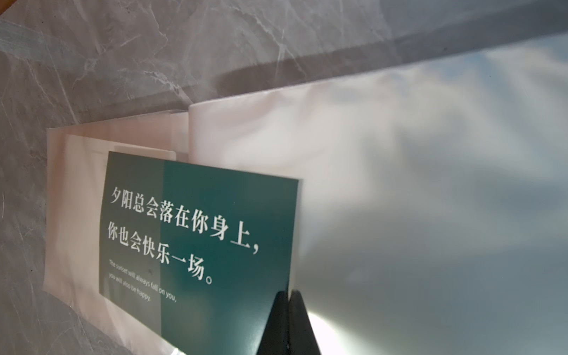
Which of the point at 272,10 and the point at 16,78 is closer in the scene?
the point at 272,10

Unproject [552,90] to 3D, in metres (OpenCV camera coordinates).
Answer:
(0.077, -0.023, 0.065)

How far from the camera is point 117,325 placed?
0.168 m

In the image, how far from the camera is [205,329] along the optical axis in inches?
4.77

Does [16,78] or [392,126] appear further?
[16,78]

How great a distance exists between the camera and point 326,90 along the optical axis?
9.4 cm

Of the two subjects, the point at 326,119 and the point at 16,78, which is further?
the point at 16,78

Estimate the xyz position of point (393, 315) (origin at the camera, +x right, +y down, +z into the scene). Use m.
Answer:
(0.040, 0.046, 0.087)

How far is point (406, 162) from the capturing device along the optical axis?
83 millimetres

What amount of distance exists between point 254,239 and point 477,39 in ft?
0.380

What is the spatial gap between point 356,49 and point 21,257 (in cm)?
45.3

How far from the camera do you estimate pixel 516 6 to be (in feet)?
0.265

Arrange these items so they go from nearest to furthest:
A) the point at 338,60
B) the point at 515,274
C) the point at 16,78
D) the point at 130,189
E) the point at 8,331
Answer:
the point at 515,274 < the point at 338,60 < the point at 130,189 < the point at 16,78 < the point at 8,331

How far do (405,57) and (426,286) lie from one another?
0.276ft

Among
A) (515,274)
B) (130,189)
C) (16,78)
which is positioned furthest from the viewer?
(16,78)

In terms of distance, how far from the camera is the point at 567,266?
6.7cm

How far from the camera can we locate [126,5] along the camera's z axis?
0.635ft

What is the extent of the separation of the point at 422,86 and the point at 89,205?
23.1cm

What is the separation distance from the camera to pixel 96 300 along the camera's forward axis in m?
0.182

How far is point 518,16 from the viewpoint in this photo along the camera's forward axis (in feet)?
0.264

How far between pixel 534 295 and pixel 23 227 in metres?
0.473

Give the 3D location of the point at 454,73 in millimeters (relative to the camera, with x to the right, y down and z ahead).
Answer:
(56, -32, 75)

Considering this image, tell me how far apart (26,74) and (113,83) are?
0.209 metres
